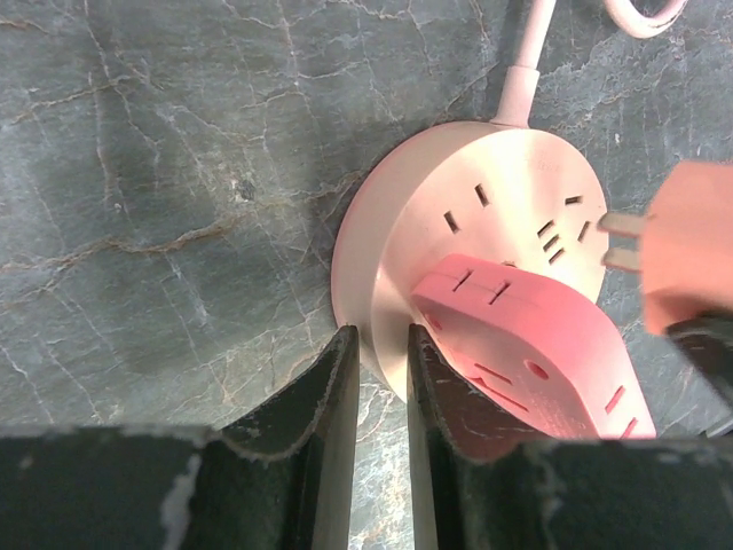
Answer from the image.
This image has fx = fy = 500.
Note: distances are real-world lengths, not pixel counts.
**Give an estimate of the distance between point x=675, y=127 and point x=244, y=383. Reply in plain English.**
The distance of point x=675, y=127 from point x=244, y=383 is about 0.231 m.

**does the camera sit more than 0.075 m from point x=700, y=453
Answer yes or no.**
No.

**Say whether point x=23, y=215 sits closer to the lens than point x=332, y=144 does. Answer yes or no.**
Yes.

**Quick one: depth of point x=675, y=127? Reply in plain English.**
Point x=675, y=127 has a depth from the camera of 0.236 m.

**What depth does the camera see point x=9, y=214 at? Reply in plain English.**
Seen from the camera, point x=9, y=214 lies at a depth of 0.115 m.

**From this vantage point, how far off is point x=227, y=221? Reply in plain English.**
Seen from the camera, point x=227, y=221 lies at a depth of 0.141 m.

**distance camera point x=244, y=383
Reply in plain English.**
The estimated depth of point x=244, y=383 from the camera is 0.159 m.

**How far does point x=227, y=221 sit from point x=700, y=453? Reply in plain English.**
The segment joining point x=700, y=453 and point x=227, y=221 has a length of 0.127 m.

